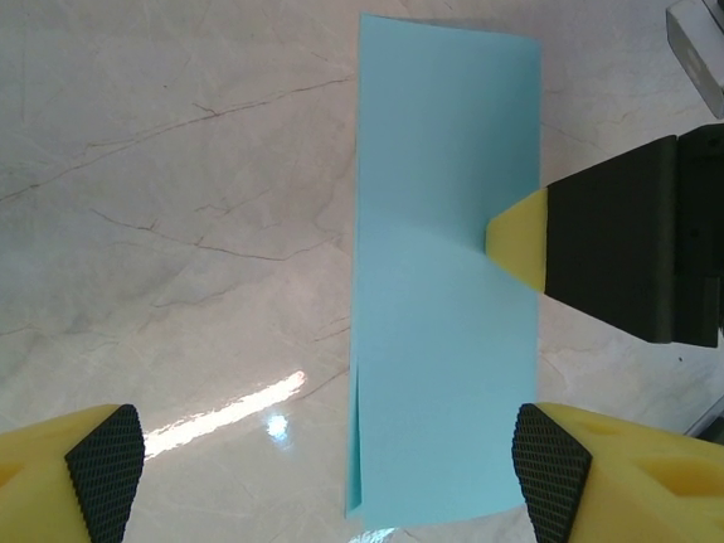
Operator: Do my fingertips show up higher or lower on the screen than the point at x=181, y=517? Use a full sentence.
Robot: In the frame, the fingertips appear higher than the point at x=181, y=517.
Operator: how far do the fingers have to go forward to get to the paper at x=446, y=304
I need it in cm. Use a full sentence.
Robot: Along the tool axis, the paper at x=446, y=304 sits beyond the tool tip by 11.2 centimeters.
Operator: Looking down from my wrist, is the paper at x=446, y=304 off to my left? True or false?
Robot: False
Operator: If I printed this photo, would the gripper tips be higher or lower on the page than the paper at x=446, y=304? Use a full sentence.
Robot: The gripper tips are lower in the photo.
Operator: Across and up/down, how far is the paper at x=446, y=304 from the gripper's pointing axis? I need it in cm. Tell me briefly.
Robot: You'd move 5.3 centimeters right and 4.5 centimeters down.
